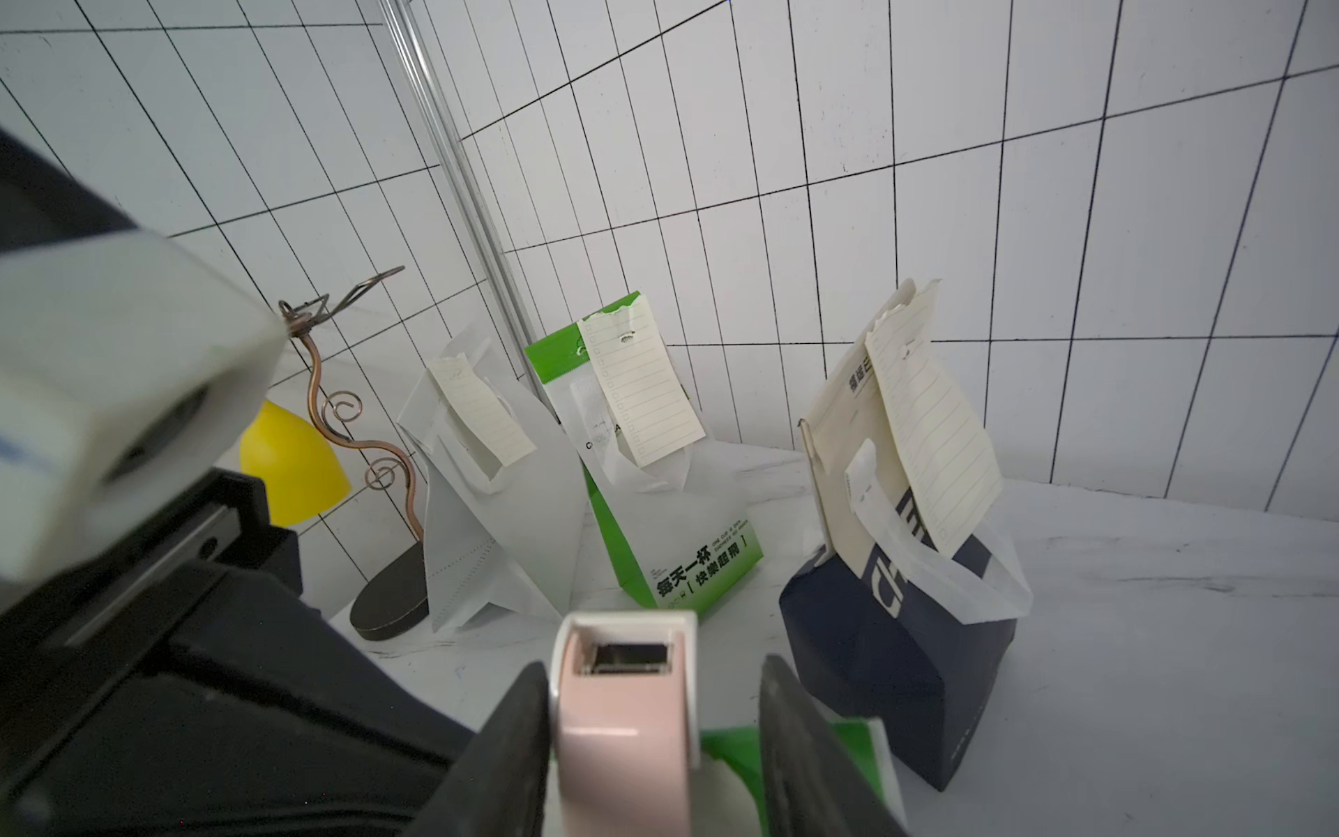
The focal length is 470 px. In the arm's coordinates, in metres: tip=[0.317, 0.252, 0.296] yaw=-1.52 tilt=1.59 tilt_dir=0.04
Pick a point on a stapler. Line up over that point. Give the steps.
Stapler: at (622, 723)
Going straight down, the gripper lands at: (653, 685)
Gap right in the picture ≈ -0.005 m
Gap up in the picture ≈ -0.010 m
Picture right, in the arm's axes = (cos(yaw), sin(yaw)) = (cos(-1.52), sin(-1.52)) = (0.051, -0.999)
Picture up, in the arm's axes = (-sin(yaw), cos(yaw)) = (0.999, 0.051)
Move = gap right × picture right + gap up × picture up = -0.005 × (0.051, -0.999) + (-0.010) × (0.999, 0.051) = (-0.010, 0.004) m
New position = tip + move = (0.317, 0.252) + (-0.010, 0.004) = (0.307, 0.256) m
Distance to move = √((-0.010)² + 0.004²) = 0.011 m
Already lined up (within 0.02 m)? 0.011 < 0.02, so yes
